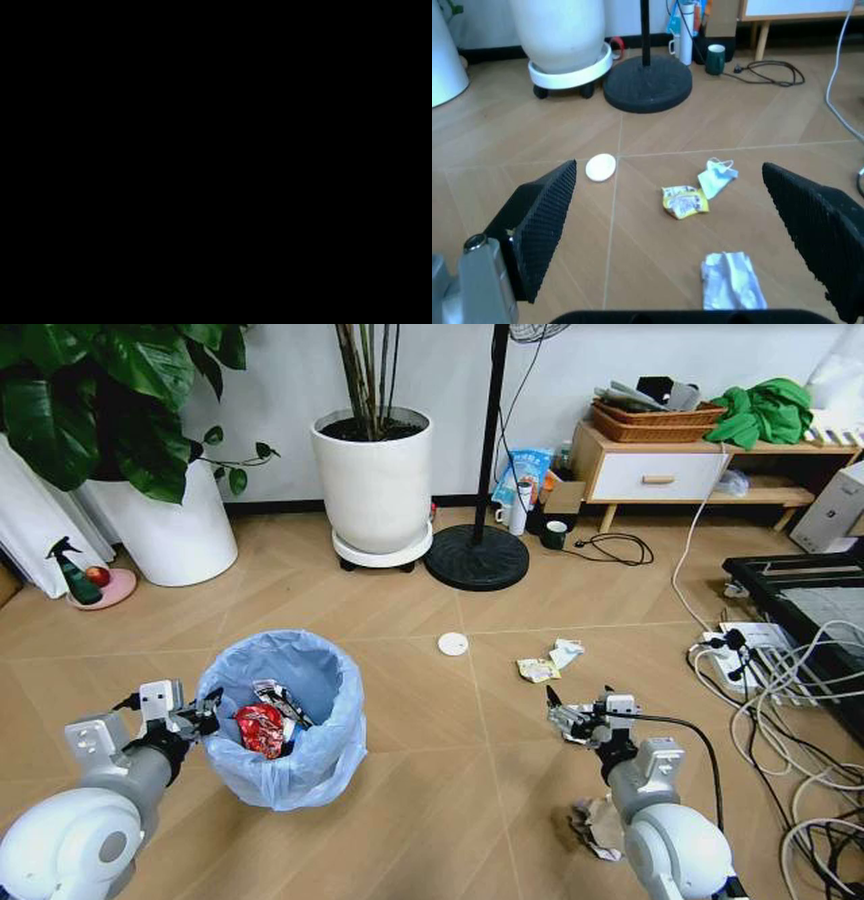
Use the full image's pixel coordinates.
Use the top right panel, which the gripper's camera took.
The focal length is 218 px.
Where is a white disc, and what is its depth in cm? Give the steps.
Position in the image: (601, 166)
Opposite edges: (585, 167), (616, 167)
Span in pixels = 616 - 585 = 31 px
Real span: about 9.7 cm
Depth = focal length * real span / span in pixels = 218 * 9.7 / 31 = 68.2 cm
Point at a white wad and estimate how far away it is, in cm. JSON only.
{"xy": [732, 281], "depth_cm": 37.0}
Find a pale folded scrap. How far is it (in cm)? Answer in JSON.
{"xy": [718, 177], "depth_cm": 60.0}
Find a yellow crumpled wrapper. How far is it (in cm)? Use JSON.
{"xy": [685, 202], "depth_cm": 57.1}
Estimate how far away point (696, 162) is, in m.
0.692
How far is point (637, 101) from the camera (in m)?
0.876
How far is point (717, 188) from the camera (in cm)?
59.1
